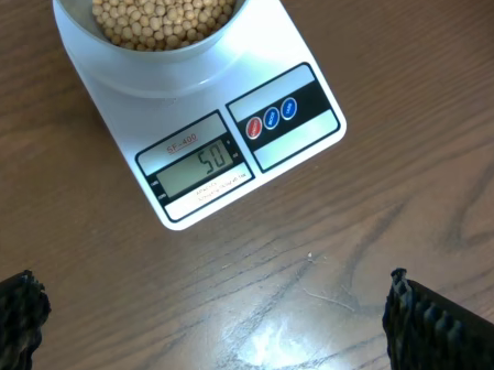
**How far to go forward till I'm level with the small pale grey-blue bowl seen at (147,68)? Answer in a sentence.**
Looking down the gripper's axis, the fingertips are behind the small pale grey-blue bowl seen at (147,68) by 155 millimetres.

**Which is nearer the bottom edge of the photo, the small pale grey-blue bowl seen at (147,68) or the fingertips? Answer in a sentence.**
The fingertips are nearer the bottom of the photo than the small pale grey-blue bowl seen at (147,68).

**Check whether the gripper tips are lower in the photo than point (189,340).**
No.

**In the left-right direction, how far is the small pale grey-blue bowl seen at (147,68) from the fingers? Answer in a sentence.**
Taken left-right from the claw, the small pale grey-blue bowl seen at (147,68) is located 43 millimetres left.

